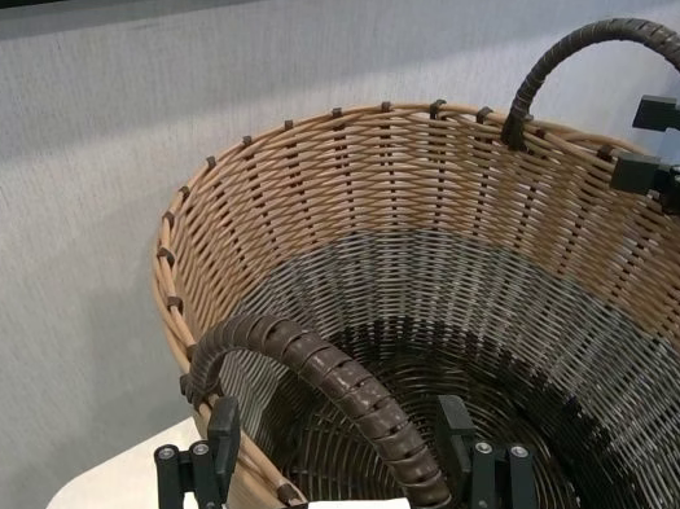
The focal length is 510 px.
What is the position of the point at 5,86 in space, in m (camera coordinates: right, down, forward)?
(-0.245, -0.124, 0.356)

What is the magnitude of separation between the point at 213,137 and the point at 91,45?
0.452 ft

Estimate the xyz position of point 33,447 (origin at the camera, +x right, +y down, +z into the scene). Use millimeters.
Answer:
(-373, 235, 586)

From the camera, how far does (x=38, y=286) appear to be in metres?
0.47

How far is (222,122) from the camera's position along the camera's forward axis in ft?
1.59

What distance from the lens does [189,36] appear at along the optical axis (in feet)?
1.37

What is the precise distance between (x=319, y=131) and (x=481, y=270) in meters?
0.18

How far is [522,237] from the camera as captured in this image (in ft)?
1.35

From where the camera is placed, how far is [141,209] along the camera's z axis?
48.6cm

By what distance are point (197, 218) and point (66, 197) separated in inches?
6.64

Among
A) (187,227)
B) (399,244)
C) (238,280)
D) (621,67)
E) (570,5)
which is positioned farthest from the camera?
(621,67)

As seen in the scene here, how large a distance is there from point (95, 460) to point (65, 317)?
0.27 metres

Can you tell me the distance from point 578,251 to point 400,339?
0.704 ft

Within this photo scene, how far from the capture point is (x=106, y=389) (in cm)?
60.1

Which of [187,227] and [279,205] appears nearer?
[187,227]

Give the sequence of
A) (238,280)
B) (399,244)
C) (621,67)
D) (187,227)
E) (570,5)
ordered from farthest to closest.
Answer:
(621,67), (570,5), (399,244), (238,280), (187,227)

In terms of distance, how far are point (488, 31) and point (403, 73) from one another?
13.2 cm

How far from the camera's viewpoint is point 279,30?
1.515ft

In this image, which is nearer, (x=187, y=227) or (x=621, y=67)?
(x=187, y=227)

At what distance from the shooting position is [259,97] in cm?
49.2

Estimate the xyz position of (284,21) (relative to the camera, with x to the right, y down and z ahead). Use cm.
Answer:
(-5.1, -21.1, 46.0)

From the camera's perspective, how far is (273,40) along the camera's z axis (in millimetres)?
465
